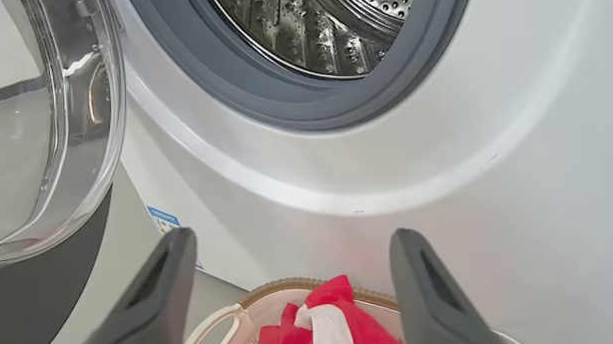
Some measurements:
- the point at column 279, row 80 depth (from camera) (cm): 45.3
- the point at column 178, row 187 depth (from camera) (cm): 57.0
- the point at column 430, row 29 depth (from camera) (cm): 29.8
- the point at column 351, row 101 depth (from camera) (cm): 36.9
